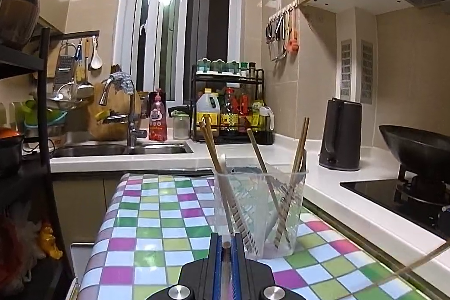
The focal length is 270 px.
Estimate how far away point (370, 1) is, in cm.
83.0
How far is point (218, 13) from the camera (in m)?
1.467
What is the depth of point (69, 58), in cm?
121.6
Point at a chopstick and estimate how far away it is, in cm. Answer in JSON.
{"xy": [304, 129], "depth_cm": 42.9}
